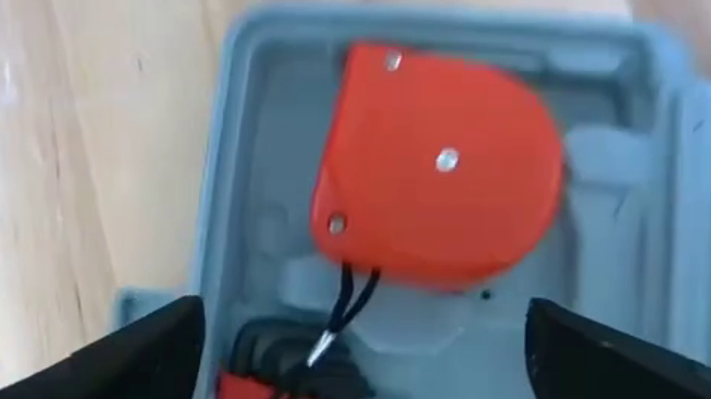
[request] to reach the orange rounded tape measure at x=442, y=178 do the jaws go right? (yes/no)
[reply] Yes.
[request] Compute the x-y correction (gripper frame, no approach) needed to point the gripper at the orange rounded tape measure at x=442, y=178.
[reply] Right: 1.7 cm and up: 3.0 cm.
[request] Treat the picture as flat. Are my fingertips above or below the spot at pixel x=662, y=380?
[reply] Above.
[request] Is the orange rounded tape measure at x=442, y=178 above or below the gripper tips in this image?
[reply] Above.
